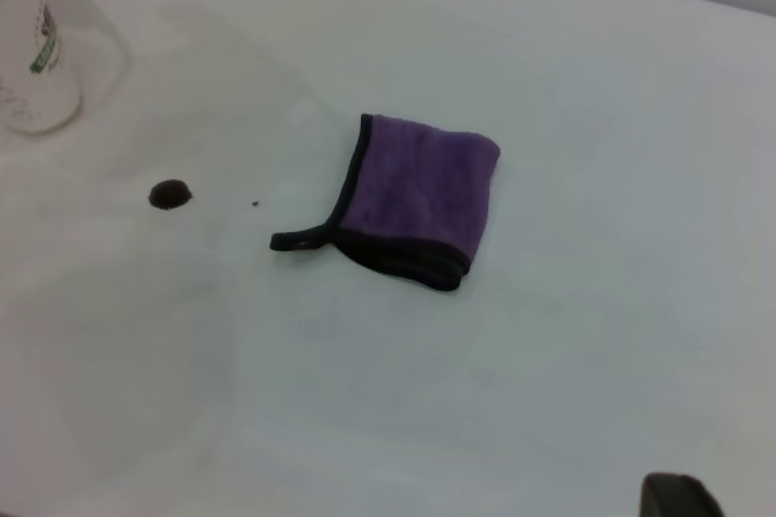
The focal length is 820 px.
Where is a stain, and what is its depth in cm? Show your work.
Location: (170, 194)
Endpoints: (149, 194), (191, 194)
Span in pixels = 191 − 149 = 42 px
Real span ≈ 2.8 cm
Distance = focal length × real span ÷ span in pixels = 820 × 2.8 ÷ 42 = 54.7 cm
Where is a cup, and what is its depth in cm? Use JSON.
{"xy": [42, 56], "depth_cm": 53.8}
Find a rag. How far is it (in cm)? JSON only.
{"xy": [414, 197], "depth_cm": 57.5}
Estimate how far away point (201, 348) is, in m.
0.52
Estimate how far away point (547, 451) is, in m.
0.49
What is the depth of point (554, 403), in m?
0.51
